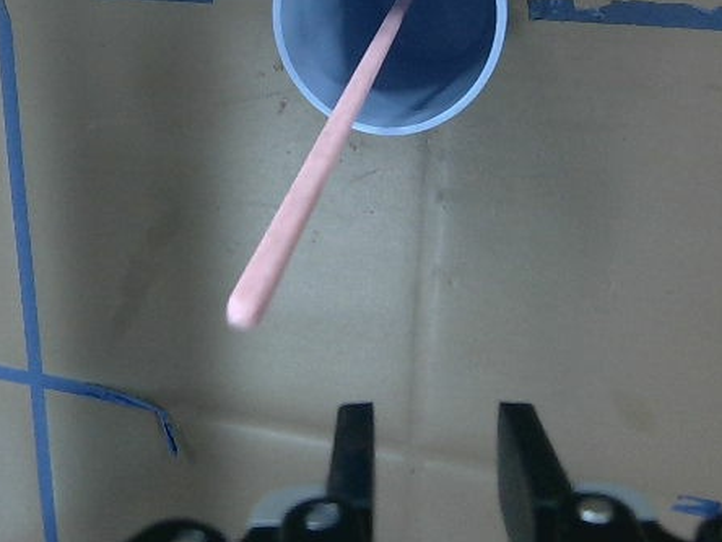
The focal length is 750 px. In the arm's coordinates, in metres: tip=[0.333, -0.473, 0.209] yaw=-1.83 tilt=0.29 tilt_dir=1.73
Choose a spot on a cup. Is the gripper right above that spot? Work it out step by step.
Cup: at (461, 31)
Where the gripper would land: (521, 208)
Error right in the picture ≈ -0.027 m
Error up in the picture ≈ 0.084 m
Picture right, in the arm's axes = (cos(yaw), sin(yaw)) = (cos(-1.83), sin(-1.83)) = (-0.256, -0.967)
Picture up, in the arm's axes = (-sin(yaw), cos(yaw)) = (0.967, -0.256)
Move = error right × picture right + error up × picture up = -0.027 × (-0.256, -0.967) + 0.084 × (0.967, -0.256) = (0.088, 0.005) m
Goal = tip + move = (0.333, -0.473) + (0.088, 0.005) = (0.421, -0.468) m
Length of the move = √(0.088² + 0.005²) = 0.088 m
Lined up (within 0.02 m)? 0.088 ≥ 0.02, so no
